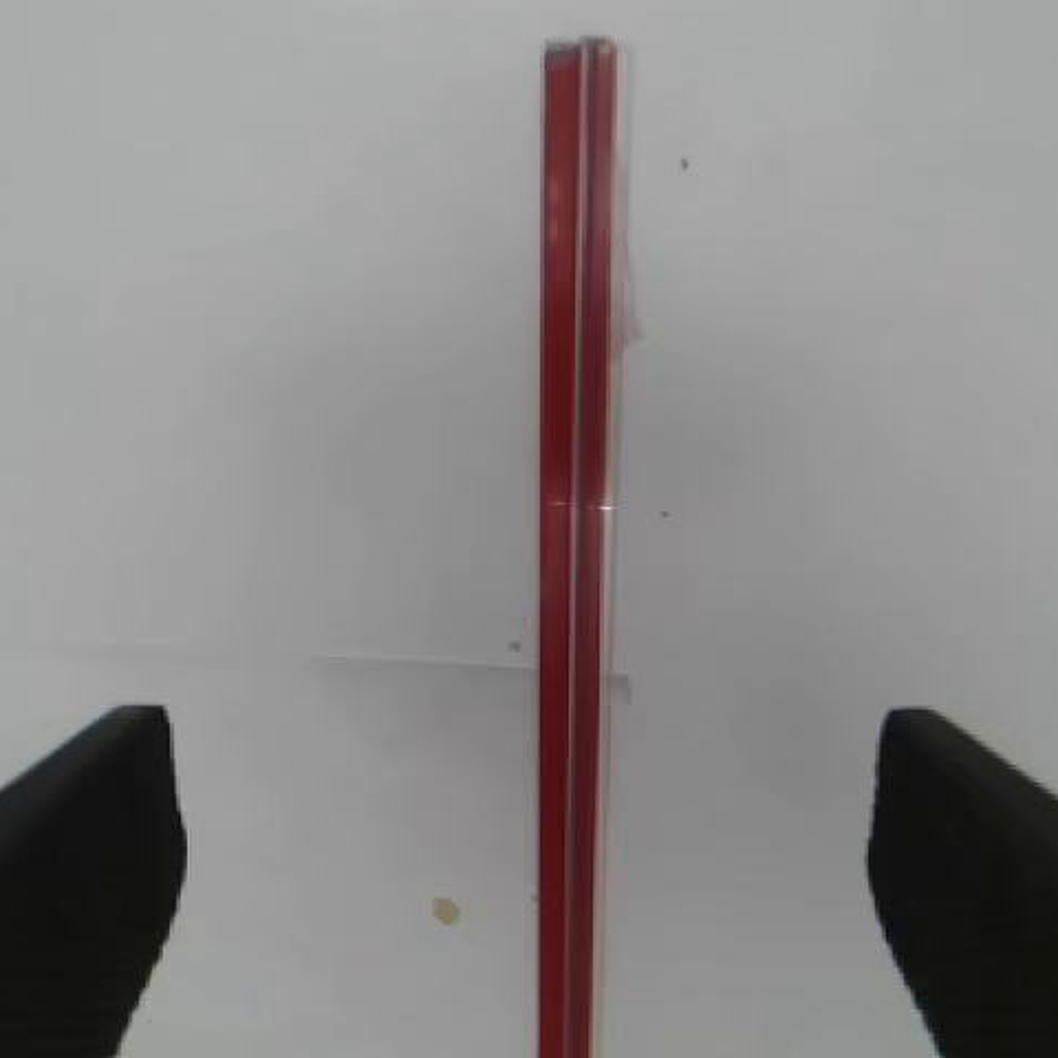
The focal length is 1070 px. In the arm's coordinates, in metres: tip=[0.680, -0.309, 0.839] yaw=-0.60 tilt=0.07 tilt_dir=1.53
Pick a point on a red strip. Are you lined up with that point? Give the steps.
Red strip: at (563, 60)
Going straight down, the gripper lands at: (539, 569)
Gap right in the picture ≈ 0.002 m
Gap up in the picture ≈ 0.079 m
Picture right, in the arm's axes = (cos(yaw), sin(yaw)) = (cos(-0.60), sin(-0.60)) = (0.825, -0.565)
Picture up, in the arm's axes = (-sin(yaw), cos(yaw)) = (0.565, 0.825)
Move = gap right × picture right + gap up × picture up = 0.002 × (0.825, -0.565) + 0.079 × (0.565, 0.825) = (0.046, 0.064) m
New position = tip + move = (0.680, -0.309) + (0.046, 0.064) = (0.726, -0.245) m
Length of the move = √(0.046² + 0.064²) = 0.079 m
Lined up (within 0.02 m)? 0.079 ≥ 0.02, so no
